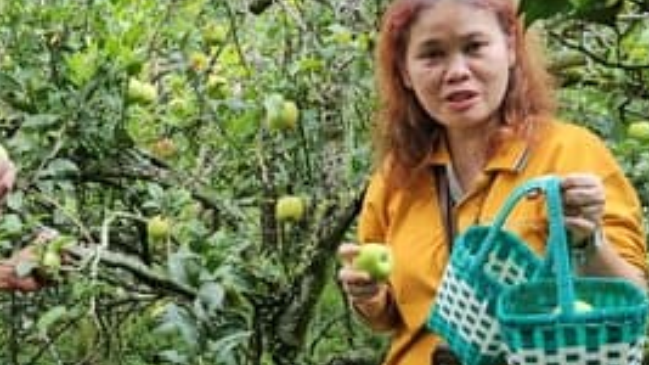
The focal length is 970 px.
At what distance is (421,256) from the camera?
1698 mm

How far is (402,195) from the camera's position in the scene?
71.2 inches

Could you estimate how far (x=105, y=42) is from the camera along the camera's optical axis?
7.73ft

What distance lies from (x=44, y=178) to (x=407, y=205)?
2.95ft

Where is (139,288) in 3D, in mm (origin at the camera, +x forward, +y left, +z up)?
(2193, 426, -243)

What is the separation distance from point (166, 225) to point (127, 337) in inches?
51.2

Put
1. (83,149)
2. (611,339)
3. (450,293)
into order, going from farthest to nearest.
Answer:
(83,149), (450,293), (611,339)

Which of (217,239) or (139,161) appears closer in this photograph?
(217,239)

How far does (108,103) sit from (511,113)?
104 cm

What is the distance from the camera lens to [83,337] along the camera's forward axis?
227 cm

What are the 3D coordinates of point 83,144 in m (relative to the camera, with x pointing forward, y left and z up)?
(2.34, 0.59, 0.09)

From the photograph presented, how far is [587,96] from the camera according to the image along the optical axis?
102 inches

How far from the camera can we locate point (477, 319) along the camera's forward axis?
4.56 feet

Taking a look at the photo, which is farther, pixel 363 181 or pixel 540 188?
pixel 363 181

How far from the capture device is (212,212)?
8.57 feet

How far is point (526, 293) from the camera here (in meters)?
1.35

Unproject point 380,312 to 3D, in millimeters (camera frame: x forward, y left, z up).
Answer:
(1745, -99, -235)

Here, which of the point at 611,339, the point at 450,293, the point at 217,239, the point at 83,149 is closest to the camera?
the point at 611,339

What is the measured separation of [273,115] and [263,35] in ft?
2.89

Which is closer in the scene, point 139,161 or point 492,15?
point 492,15

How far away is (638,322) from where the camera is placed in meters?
1.23

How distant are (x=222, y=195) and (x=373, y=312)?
3.07ft

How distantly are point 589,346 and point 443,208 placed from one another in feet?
1.78
